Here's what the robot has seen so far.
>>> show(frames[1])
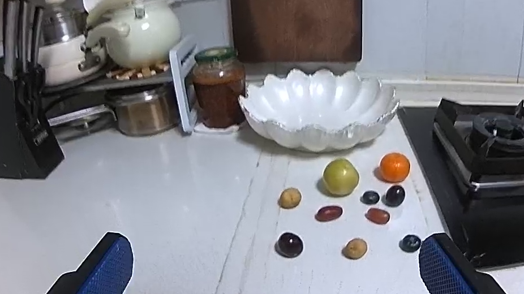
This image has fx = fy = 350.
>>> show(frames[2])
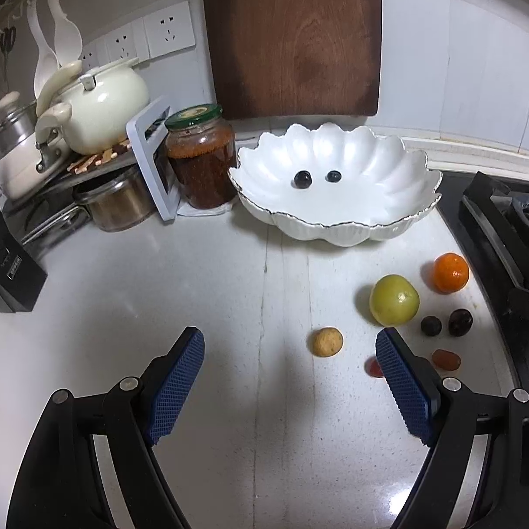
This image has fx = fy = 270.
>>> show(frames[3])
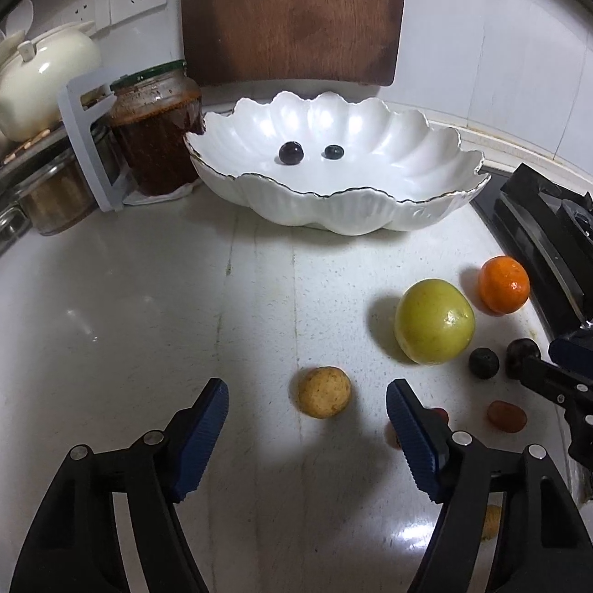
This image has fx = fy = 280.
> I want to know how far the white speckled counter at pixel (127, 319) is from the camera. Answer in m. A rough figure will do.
0.18 meters
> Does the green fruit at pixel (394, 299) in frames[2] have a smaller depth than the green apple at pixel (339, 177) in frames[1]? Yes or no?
yes
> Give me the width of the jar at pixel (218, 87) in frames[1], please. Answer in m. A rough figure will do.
0.10 meters
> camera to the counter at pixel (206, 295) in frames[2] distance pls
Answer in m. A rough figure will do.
0.29 meters
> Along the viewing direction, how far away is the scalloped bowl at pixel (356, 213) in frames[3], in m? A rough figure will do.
0.16 meters
